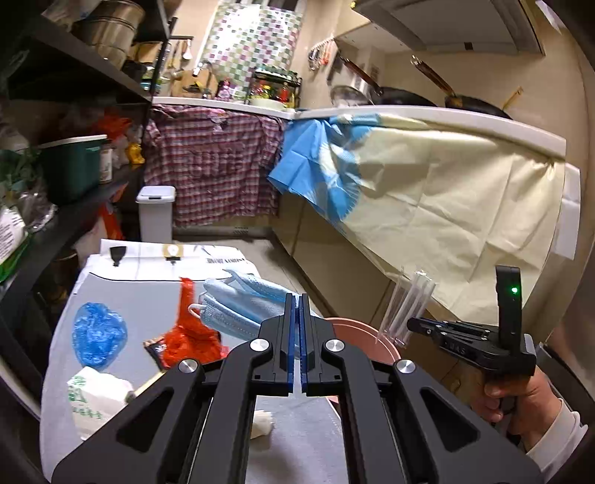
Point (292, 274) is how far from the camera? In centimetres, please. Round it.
122 cm.

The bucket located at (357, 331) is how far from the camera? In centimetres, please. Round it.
54 cm.

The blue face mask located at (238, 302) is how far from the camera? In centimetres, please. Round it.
16 cm.

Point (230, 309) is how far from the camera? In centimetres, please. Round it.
15 cm.

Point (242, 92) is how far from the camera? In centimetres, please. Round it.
151 cm.

